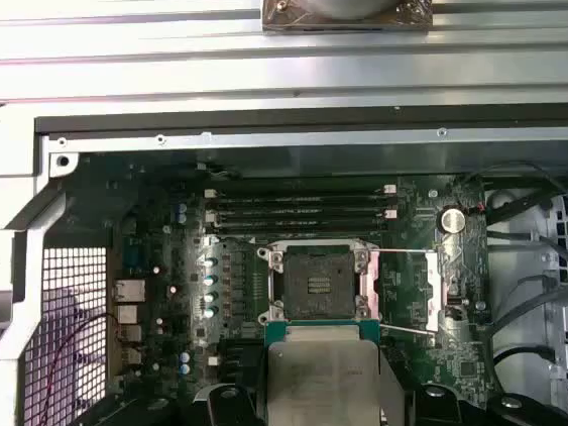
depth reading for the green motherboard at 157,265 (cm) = 34.3
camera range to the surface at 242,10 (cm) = 38.3
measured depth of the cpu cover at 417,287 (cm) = 33.2
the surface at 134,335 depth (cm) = 32.6
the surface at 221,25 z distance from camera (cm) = 38.3
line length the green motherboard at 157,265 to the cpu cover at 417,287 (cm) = 21.9
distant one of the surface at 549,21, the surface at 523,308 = surface at 549,21
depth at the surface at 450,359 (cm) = 32.6
